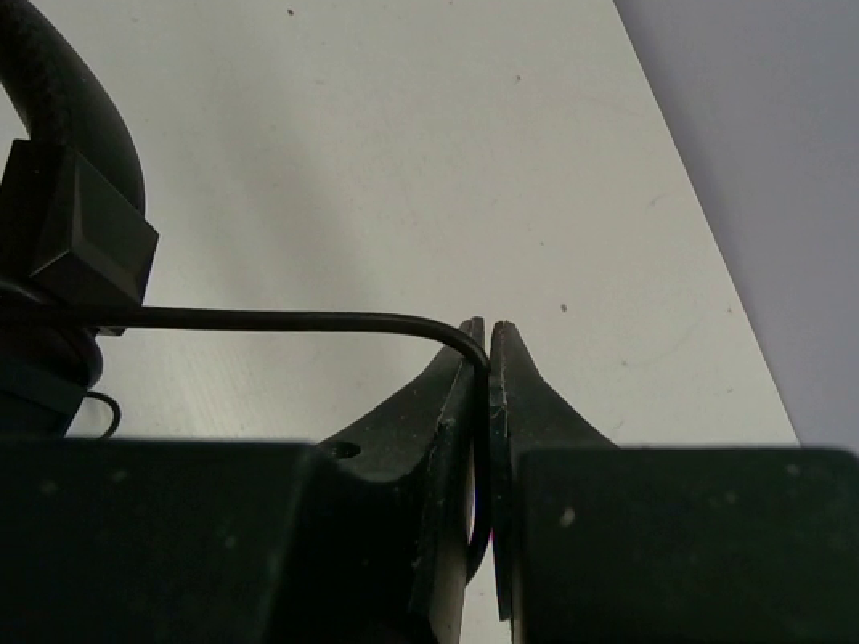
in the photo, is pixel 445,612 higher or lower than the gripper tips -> Lower.
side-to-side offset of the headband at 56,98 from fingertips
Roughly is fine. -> Left by 8 centimeters.
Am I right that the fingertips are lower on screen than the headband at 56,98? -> Yes.
